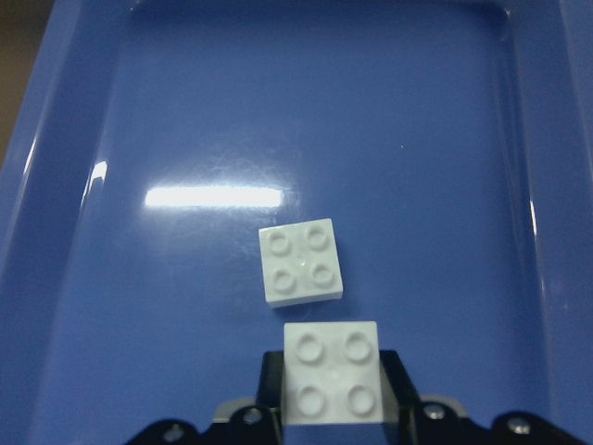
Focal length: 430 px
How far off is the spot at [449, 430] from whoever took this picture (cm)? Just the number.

11

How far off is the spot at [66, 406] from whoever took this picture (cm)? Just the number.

19

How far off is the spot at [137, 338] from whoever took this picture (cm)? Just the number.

19

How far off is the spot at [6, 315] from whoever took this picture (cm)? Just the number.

18

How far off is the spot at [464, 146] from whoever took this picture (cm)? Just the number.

21

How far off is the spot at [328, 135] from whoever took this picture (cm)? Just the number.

22

